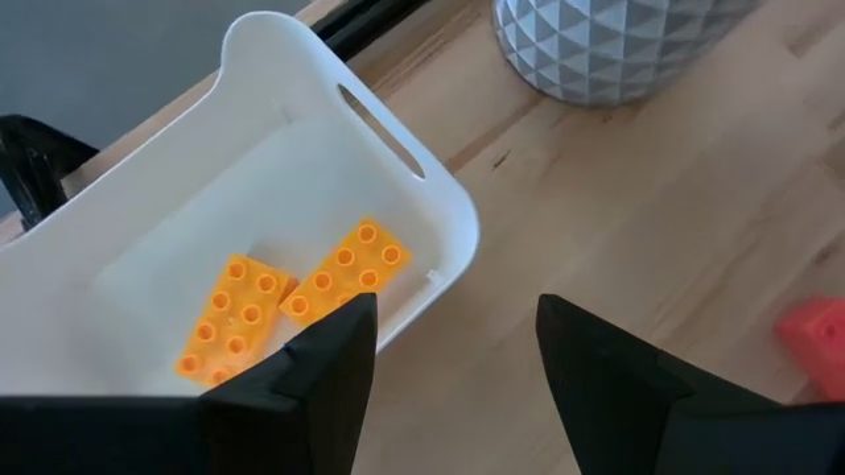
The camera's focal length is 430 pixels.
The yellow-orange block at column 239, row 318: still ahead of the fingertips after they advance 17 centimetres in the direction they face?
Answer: nope
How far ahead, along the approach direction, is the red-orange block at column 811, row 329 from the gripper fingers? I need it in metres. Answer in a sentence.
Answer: The fingertips would draw even with the red-orange block at column 811, row 329 after a forward move of 0.10 metres.
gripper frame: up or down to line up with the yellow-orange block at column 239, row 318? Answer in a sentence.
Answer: To aim directly at the yellow-orange block at column 239, row 318, the end effector must shift, in its own frame, down.
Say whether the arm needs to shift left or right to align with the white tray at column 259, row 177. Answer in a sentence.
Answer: With the gripper as reference, the white tray at column 259, row 177 sits to the left.
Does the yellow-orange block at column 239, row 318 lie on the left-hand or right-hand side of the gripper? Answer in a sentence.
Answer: From the hand's current position, the yellow-orange block at column 239, row 318 is to the left.
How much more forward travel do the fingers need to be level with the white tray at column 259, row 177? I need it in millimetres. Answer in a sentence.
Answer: The remaining forward travel before the fingers are even with the white tray at column 259, row 177 is 142 millimetres.
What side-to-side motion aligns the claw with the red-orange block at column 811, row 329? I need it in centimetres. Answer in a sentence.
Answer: The lateral move that lines the hand up with the red-orange block at column 811, row 329 is 20 centimetres right.
